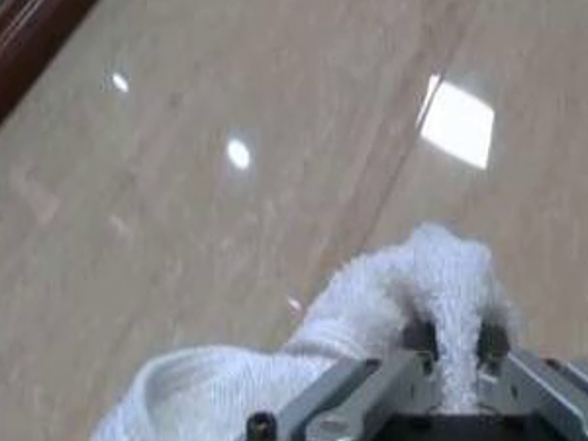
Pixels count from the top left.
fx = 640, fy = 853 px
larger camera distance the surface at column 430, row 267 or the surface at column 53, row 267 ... the surface at column 53, row 267
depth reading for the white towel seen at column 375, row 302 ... 21.1 cm
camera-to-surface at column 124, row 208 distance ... 41.5 cm
